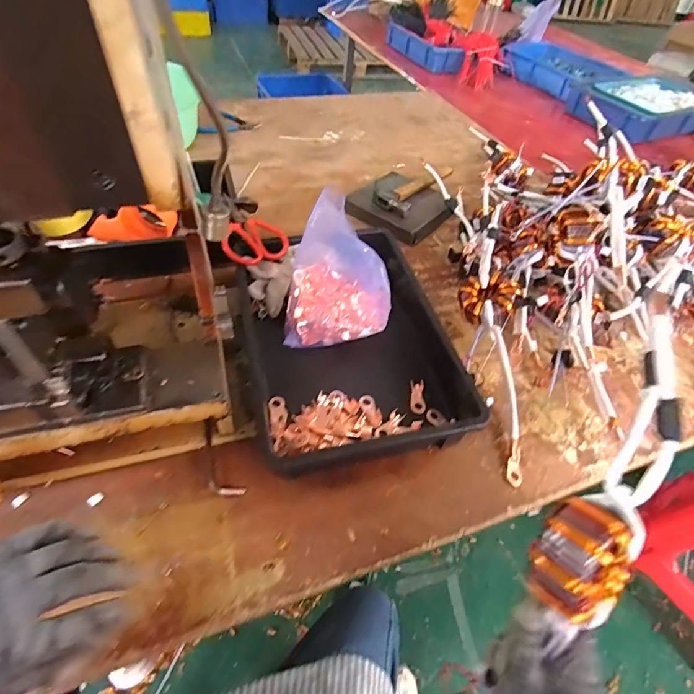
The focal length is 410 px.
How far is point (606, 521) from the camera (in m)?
0.28
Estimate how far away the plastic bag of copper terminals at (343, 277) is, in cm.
54.5
